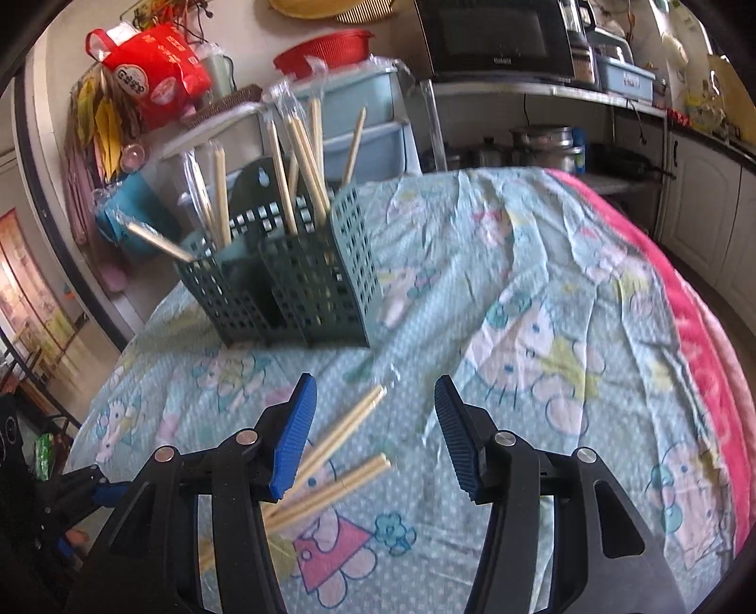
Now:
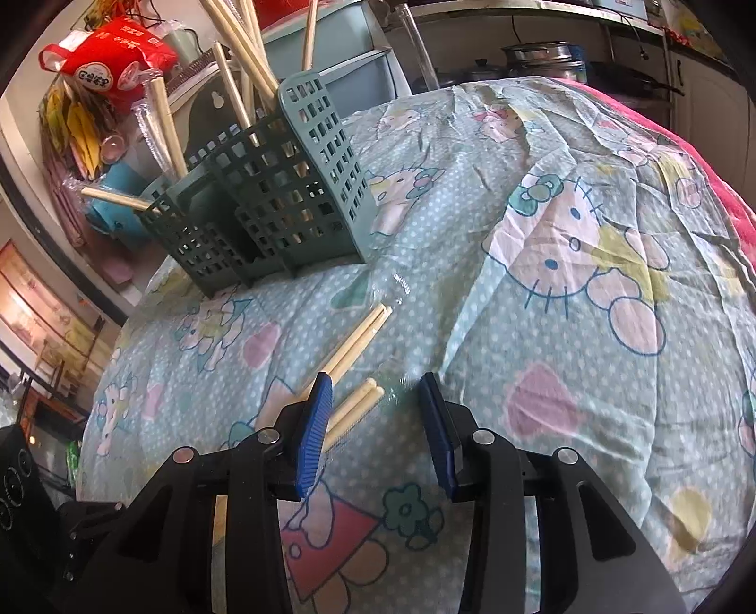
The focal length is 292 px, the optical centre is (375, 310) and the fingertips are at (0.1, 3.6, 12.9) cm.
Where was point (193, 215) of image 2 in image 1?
[232, 280]
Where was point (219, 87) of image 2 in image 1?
[268, 167]
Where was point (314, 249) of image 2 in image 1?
[330, 330]
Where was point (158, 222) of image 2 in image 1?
[196, 275]
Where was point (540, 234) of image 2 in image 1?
[505, 344]
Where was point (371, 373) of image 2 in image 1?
[372, 436]
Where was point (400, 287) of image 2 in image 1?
[395, 374]
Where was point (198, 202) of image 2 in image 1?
[239, 271]
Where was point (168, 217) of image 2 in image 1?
[207, 274]
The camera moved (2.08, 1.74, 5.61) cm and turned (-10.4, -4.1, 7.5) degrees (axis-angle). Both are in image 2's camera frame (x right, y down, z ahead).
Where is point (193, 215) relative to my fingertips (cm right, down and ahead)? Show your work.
Same point in image 1: (232, 280)
Lens distortion: too large to triangulate
Depth ≈ 17.1 cm
Right of the camera ≈ -13.0 cm
Down from the camera ≈ -6.9 cm
From the fingertips = (right, down, depth) − fingertips = (-13.0, -6.9, 17.1) − (0.1, 3.6, 12.9) = (-13.1, -10.5, 4.2) cm
Is that point where the fingertips would close? no
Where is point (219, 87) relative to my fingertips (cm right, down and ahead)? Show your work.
Same point in image 1: (268, 167)
Lens distortion: too large to triangulate
Depth ≈ 15.1 cm
Right of the camera ≈ -12.1 cm
Down from the camera ≈ -17.4 cm
From the fingertips = (right, down, depth) − fingertips = (-12.1, -17.4, 15.1) − (0.1, 3.6, 12.9) = (-12.2, -21.0, 2.2) cm
Is that point where the fingertips would close? no
